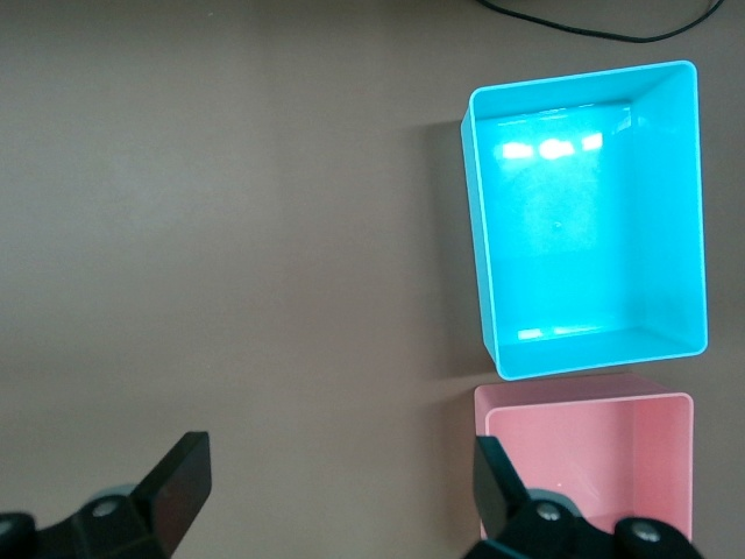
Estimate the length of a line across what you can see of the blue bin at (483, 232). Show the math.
Physical size ~ 32.1 cm
Edge pixels: (575, 75), (607, 367)
Size in pixels = sqrt((607 - 575)**2 + (367 - 75)**2) = 294 px
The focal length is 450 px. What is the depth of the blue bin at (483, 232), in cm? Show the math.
Distance from the camera = focal length * physical size / size in pixels = 450 * 32.1 / 294 = 49.1 cm
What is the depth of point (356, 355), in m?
0.60
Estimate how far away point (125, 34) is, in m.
0.56
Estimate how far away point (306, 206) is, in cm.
58.2
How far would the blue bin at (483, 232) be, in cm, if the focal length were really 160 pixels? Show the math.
Distance from the camera = focal length * physical size / size in pixels = 160 * 32.1 / 294 = 17.5 cm
